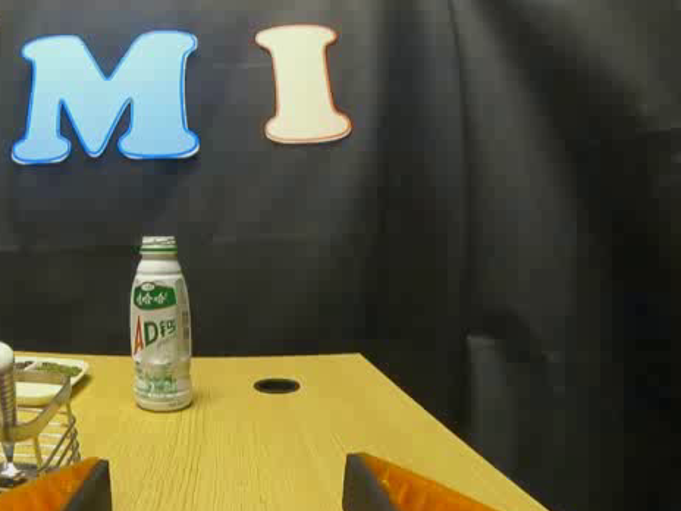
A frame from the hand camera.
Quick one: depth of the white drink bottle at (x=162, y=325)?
~44.4 centimetres
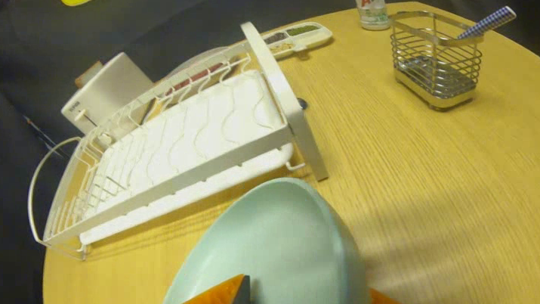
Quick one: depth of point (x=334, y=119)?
~28.4 centimetres
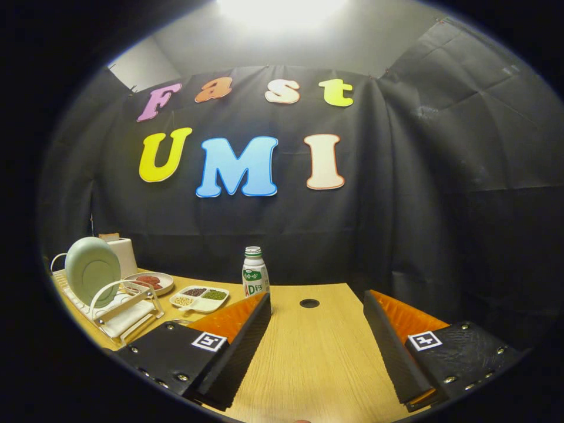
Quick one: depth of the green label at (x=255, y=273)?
~40.2 centimetres
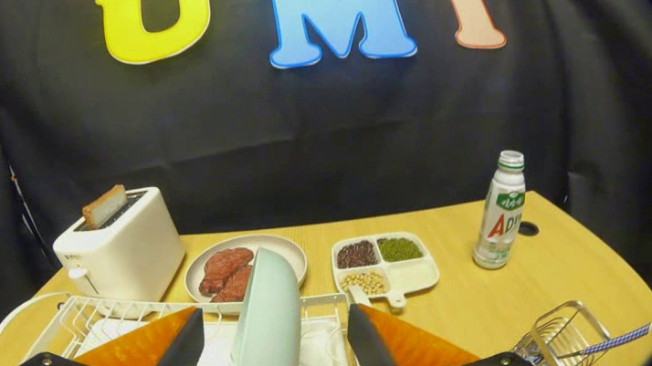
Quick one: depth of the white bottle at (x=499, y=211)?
~38.5 centimetres
